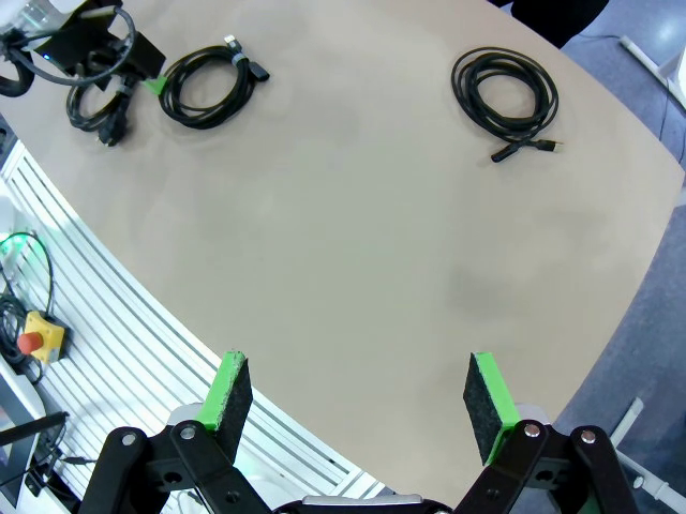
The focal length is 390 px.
What depth would a depth sensor at the camera report for the surface at (190, 361), in centimetres?

approximately 58.1 cm

I'd like the distance from the camera to the surface at (548, 399). Answer in centimetres.

approximately 40.2 cm

How far does the surface at (297, 406) lie from the point of view of this shot, in centimetres?

approximately 42.3 cm

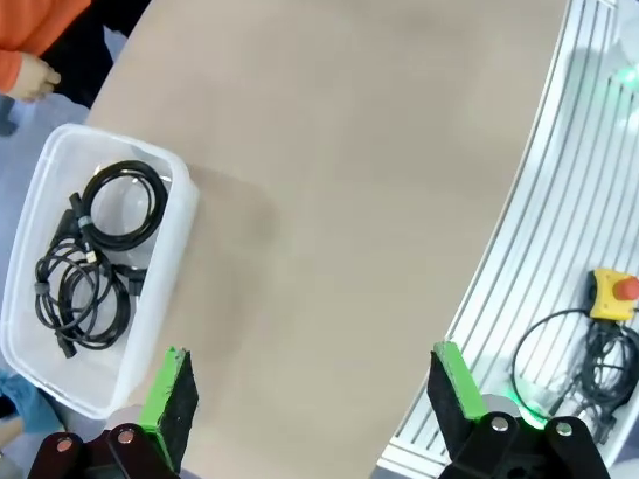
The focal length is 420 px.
What depth would a depth sensor at the camera report for the surface at (80, 306), in centimetres?

approximately 53.9 cm

I'd like the distance from the camera to the surface at (176, 74). Answer in centimetres.

approximately 55.4 cm

How far does the surface at (363, 453) lie from the point of view of this shot, in centimetres?

approximately 51.2 cm

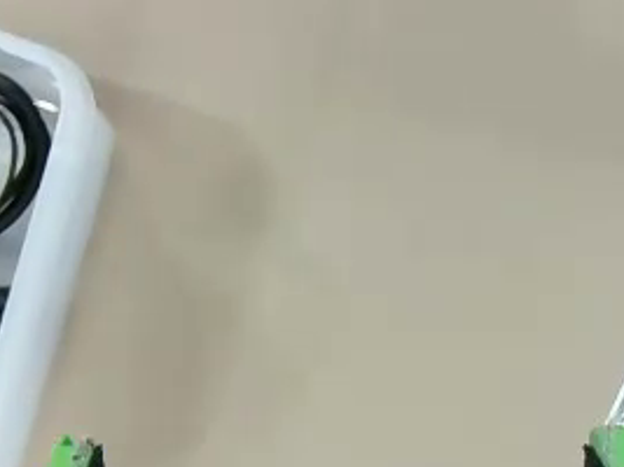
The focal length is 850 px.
What depth would a depth sensor at the camera report for the surface at (368, 134), in centimetres?

approximately 52.7 cm

I'd like the distance from the camera to the surface at (344, 45). Answer in centimetres.

approximately 53.1 cm

How far does the surface at (167, 391) lie from the point of view of this shot, in centimetres?

approximately 54.0 cm

